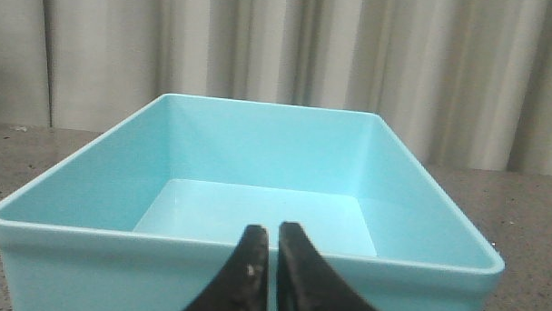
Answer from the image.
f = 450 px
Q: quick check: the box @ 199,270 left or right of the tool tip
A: From what I can see, left.
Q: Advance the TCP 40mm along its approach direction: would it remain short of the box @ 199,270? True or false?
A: true
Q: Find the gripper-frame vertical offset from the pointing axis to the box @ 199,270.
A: You'd move 52mm down.
